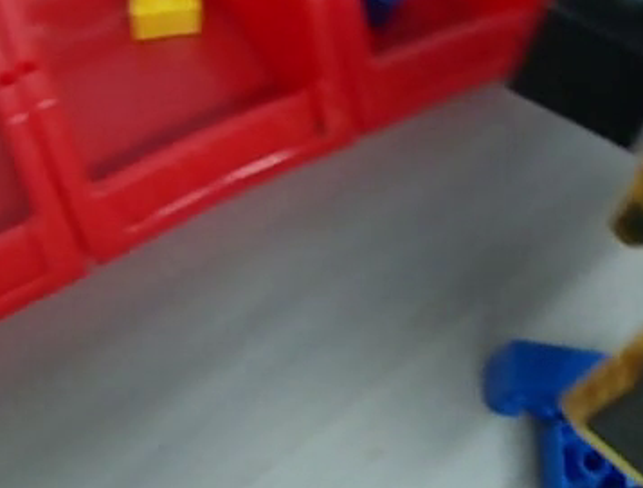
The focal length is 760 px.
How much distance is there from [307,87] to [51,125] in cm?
11.2

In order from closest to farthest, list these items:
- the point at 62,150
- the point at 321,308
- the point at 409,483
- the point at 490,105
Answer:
the point at 62,150 → the point at 409,483 → the point at 321,308 → the point at 490,105

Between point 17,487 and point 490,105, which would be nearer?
point 17,487

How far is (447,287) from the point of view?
0.32m

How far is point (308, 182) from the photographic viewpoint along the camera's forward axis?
0.33 m

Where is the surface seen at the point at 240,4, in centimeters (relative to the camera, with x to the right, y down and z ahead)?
(-4.0, -11.1, 33.8)

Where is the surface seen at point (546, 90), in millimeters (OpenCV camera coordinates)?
(57, -40, 186)

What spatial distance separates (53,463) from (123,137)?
0.14 m

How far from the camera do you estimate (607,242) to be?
0.33 metres

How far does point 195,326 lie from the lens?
11.69 inches

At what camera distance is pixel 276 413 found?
0.937 feet

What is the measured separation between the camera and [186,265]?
307 millimetres

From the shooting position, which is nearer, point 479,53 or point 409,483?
point 409,483

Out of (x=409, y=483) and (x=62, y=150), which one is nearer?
(x=62, y=150)

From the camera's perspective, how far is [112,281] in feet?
0.99

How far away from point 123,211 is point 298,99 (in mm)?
81

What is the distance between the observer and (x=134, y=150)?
0.32 m

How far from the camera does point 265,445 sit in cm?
28.0

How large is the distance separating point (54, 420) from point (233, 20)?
20.3 centimetres

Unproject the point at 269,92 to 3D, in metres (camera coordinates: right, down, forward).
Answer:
(-0.025, -0.069, 0.343)

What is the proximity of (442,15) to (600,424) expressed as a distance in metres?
0.25

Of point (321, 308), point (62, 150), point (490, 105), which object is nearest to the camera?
point (62, 150)

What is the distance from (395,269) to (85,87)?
167 mm
